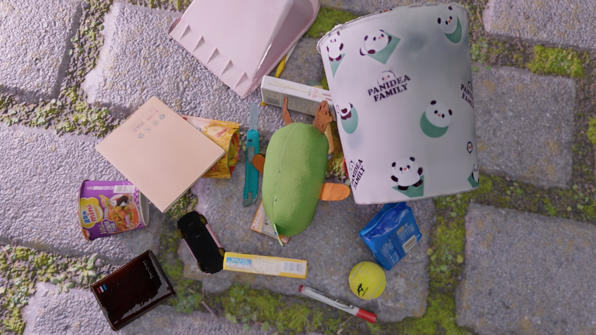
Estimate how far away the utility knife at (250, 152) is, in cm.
81.5
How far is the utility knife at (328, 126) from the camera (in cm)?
82.5
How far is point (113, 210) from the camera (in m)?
0.71
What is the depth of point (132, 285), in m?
0.76
